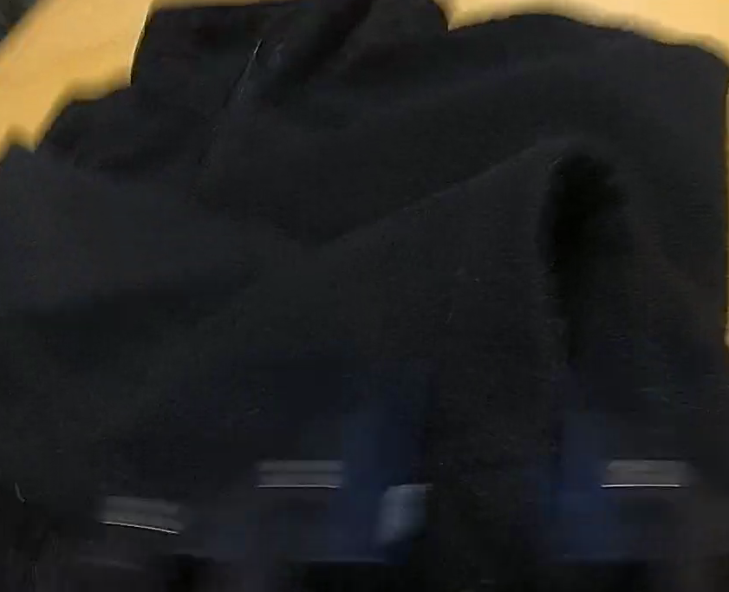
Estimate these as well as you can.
pixel column 66, row 279 camera range: 231 millimeters
pixel column 476, row 26 observed depth: 247 millimeters
measured depth of pixel column 727, row 151: 167 millimeters
pixel column 142, row 15 depth beyond pixel column 175, row 203: 250 millimeters
